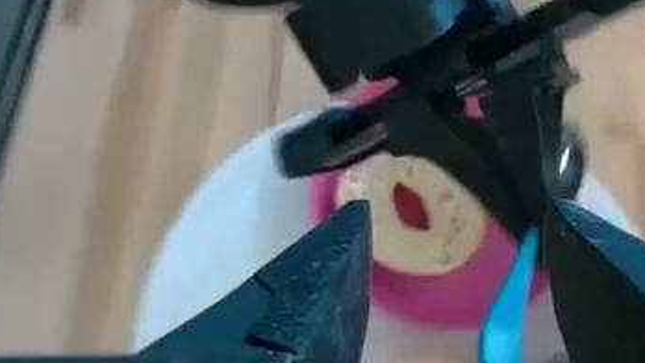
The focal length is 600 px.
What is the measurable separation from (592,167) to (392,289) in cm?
19.5

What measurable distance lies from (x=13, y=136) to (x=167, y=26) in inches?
5.44

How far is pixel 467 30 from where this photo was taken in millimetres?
214

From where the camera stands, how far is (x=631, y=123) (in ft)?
1.564

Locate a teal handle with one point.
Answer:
(510, 319)

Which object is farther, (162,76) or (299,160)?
(162,76)

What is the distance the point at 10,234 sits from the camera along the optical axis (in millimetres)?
457

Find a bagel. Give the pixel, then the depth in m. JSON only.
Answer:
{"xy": [416, 217], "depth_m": 0.430}

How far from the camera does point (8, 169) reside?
1.549 feet

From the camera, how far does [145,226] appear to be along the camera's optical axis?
0.457 metres

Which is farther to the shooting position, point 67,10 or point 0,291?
point 67,10

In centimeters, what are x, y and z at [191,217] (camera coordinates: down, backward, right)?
(2.5, -45.6, -9.1)

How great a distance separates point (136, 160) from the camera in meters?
0.473

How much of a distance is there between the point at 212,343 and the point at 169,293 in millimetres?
392

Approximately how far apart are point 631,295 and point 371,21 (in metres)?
0.132

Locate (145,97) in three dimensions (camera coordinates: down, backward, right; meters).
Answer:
(-0.066, -0.489, -0.134)

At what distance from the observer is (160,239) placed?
45.4 centimetres

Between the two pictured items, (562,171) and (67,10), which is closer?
(562,171)

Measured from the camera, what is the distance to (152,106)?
487 mm
